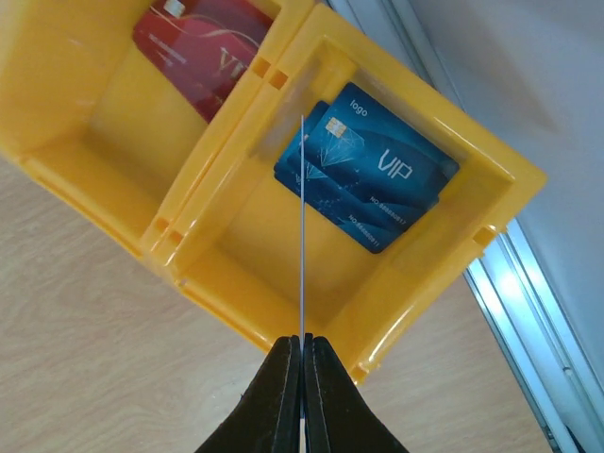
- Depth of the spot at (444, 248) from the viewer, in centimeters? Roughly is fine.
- About 17 cm from the camera.
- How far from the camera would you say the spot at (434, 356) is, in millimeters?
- It's about 255 mm away.
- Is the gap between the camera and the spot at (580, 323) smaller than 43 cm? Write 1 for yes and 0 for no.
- 1
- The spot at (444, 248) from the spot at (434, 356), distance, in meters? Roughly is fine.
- About 0.12 m apart.
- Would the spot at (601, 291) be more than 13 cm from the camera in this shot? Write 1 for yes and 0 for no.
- 1
